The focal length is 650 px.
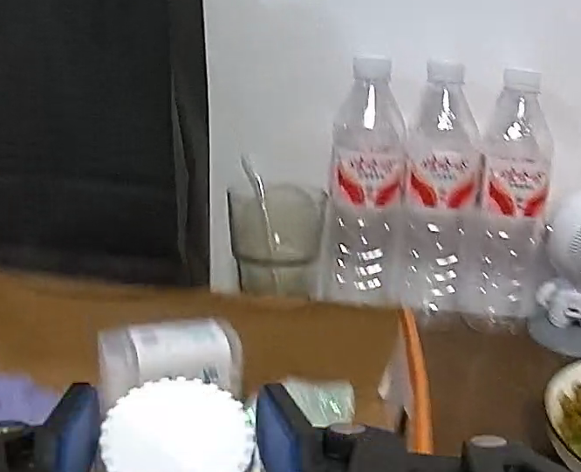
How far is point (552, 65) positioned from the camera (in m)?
0.533

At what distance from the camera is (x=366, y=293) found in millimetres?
572

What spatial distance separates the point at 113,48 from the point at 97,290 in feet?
0.614

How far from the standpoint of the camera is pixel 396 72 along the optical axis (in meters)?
0.556

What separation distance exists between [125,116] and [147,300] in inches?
5.78

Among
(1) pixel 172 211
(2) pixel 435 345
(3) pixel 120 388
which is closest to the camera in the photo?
(3) pixel 120 388

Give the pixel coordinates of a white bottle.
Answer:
(167, 351)

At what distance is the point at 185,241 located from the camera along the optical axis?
0.514 metres

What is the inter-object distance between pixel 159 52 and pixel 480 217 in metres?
0.291

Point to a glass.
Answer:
[276, 237]

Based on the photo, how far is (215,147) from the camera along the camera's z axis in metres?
0.601

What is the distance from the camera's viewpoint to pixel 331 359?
17.22 inches

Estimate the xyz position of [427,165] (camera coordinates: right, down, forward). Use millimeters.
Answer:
(113, -57, 522)

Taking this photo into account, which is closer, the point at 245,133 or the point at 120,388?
the point at 120,388

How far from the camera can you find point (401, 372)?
1.256ft

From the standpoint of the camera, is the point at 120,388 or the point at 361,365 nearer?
the point at 120,388

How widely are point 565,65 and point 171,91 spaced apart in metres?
0.345

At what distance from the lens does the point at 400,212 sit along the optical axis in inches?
21.30

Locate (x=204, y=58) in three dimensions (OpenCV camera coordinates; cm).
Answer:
(-7.2, -15.5, 54.8)
